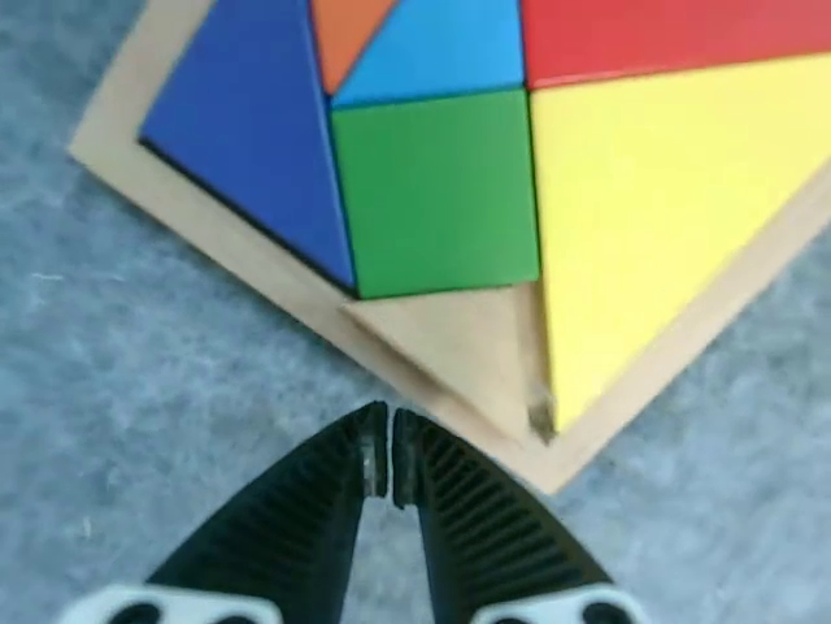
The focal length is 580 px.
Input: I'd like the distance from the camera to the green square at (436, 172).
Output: 10.7 cm.
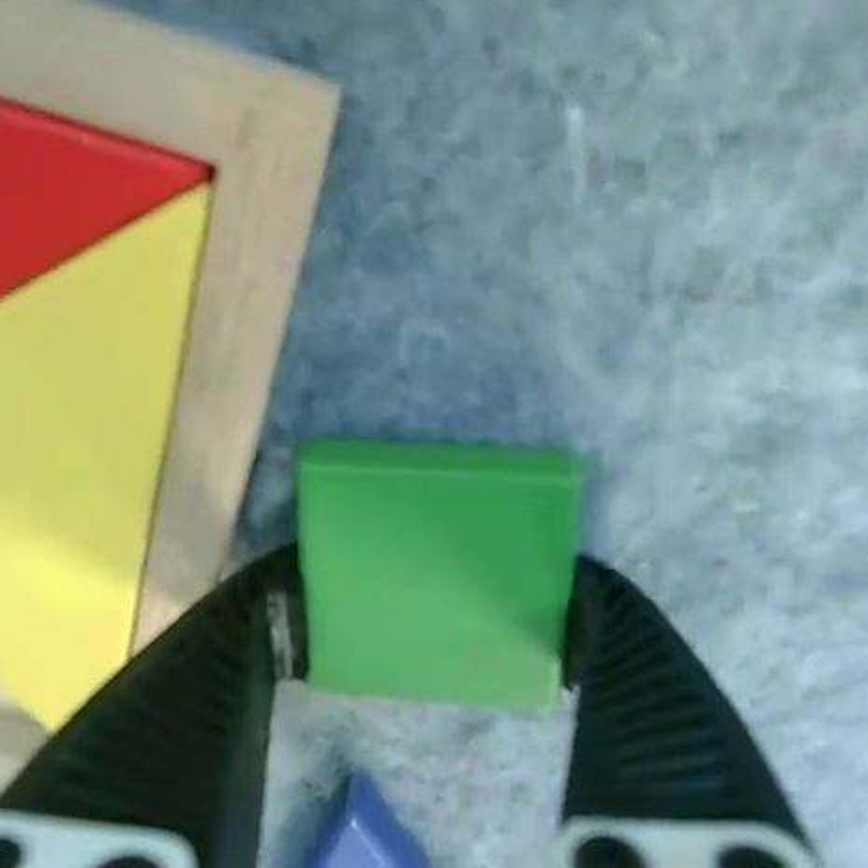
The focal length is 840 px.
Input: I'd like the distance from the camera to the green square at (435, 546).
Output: 10.8 cm.
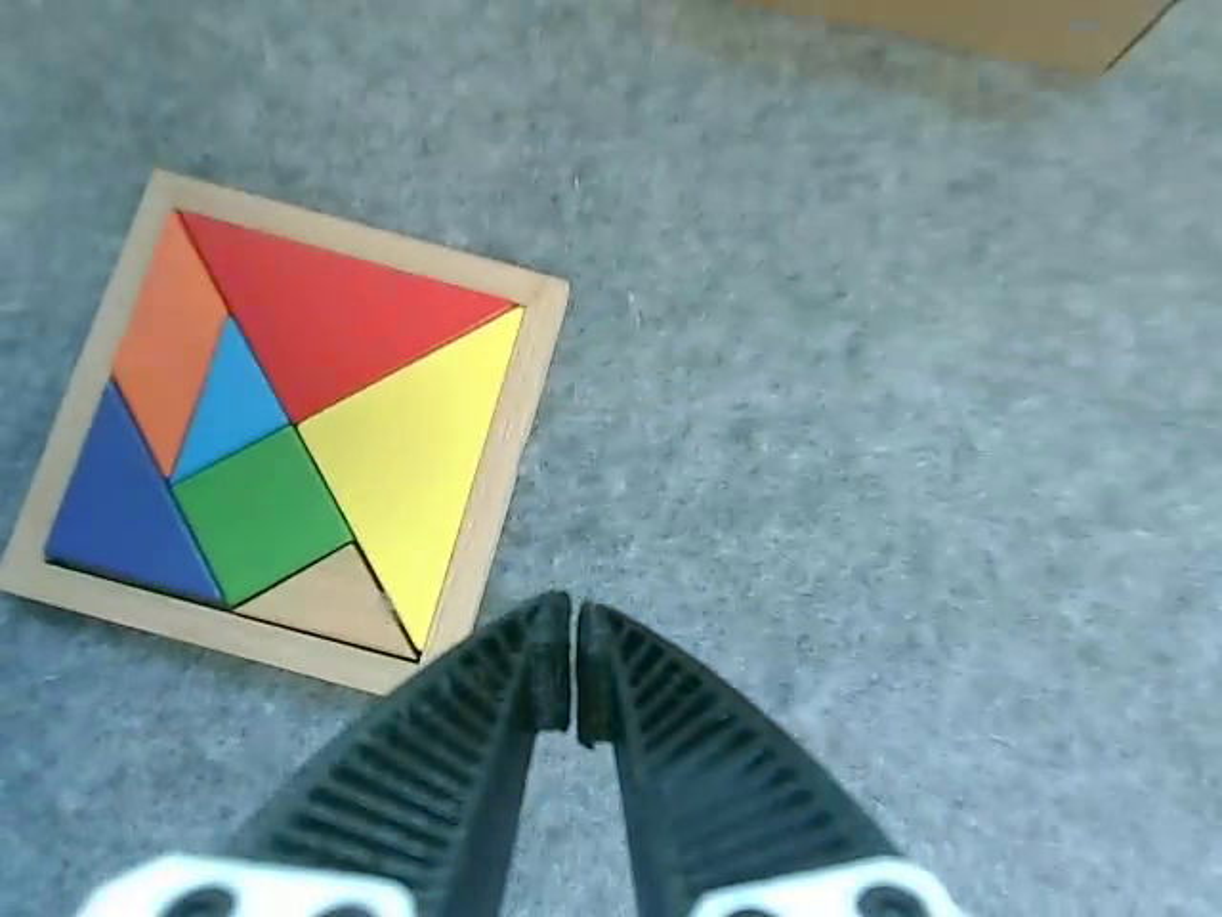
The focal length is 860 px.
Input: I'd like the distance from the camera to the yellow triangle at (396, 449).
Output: 23.1 cm.
